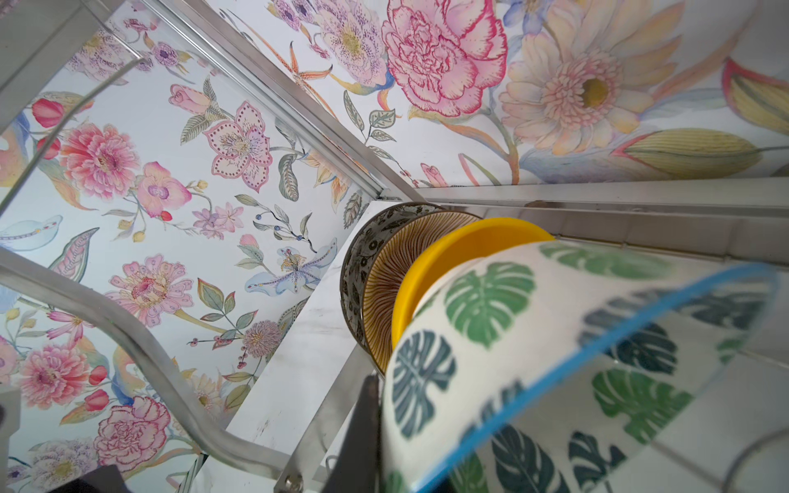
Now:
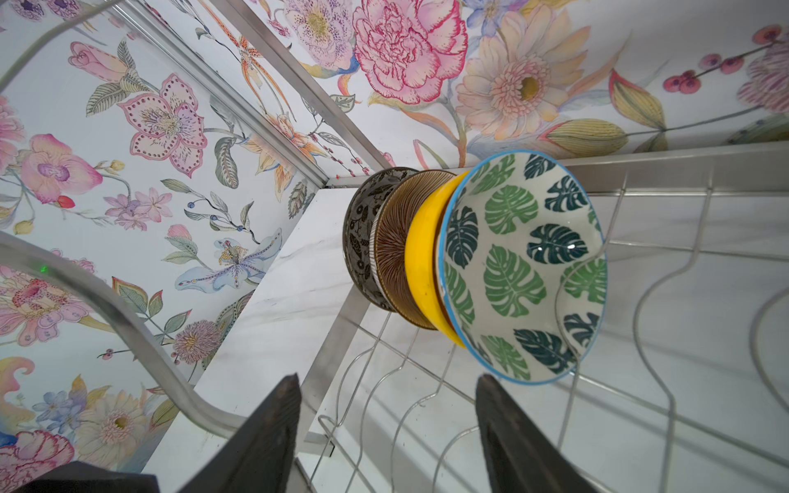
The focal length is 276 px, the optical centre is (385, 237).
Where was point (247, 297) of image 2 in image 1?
[304, 302]
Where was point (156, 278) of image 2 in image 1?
[230, 280]
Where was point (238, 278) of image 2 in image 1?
[297, 284]
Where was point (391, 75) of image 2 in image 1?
[426, 87]
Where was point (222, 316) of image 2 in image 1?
[283, 317]
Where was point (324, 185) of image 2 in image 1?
[378, 196]
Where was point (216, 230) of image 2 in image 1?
[279, 239]
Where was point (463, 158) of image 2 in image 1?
[516, 174]
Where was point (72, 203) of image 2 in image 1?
[170, 217]
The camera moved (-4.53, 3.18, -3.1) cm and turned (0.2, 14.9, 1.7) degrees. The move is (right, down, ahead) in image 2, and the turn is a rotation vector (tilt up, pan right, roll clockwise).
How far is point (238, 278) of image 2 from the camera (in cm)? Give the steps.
Same point in image 1: (297, 284)
Lens distortion: small
With the camera's turn undone = (297, 284) rotated by (-0.2, -14.9, -1.7) degrees = (210, 295)
Shift in x = 210 - 238 = -28 px
Pixels from centre = 210 - 385 = -175 px
Depth = (focal length · move right - pixels from centre · move ahead) / shift = (276 · (-4.53) - (-175) · (-3.1)) / (-28) = (-1250.28 - 542.5) / (-28) = -1792.78 / (-28) = 64.0 cm
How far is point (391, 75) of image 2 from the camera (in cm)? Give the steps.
Same point in image 1: (426, 87)
Lens distortion: small, but non-square pixels can throw off triangulation
Depth by eye ≈ 33.7 cm
